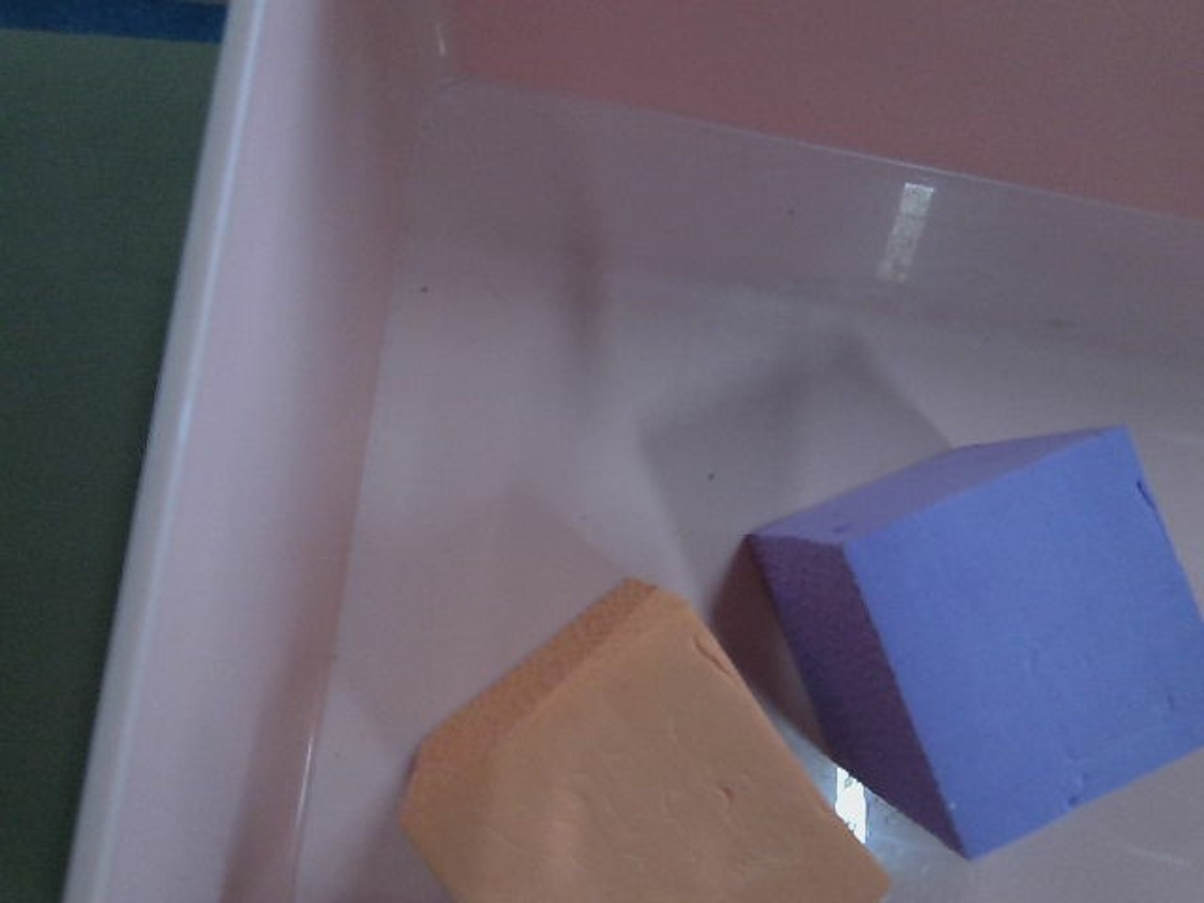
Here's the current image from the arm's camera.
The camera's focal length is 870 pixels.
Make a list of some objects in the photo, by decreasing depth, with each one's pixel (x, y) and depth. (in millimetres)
- pink plastic bin: [490, 316]; 205 mm
- purple foam block: [998, 640]; 154 mm
- orange foam block: [627, 759]; 145 mm

